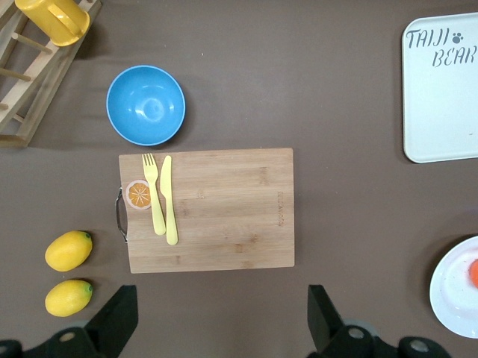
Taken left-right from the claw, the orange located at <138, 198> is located 0.187 m to the left.
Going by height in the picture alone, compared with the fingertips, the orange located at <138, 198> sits higher.
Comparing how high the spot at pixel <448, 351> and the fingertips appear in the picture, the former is lower.
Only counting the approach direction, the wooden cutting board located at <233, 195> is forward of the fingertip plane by 0.395 m.
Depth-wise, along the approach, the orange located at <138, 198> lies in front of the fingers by 0.390 m.
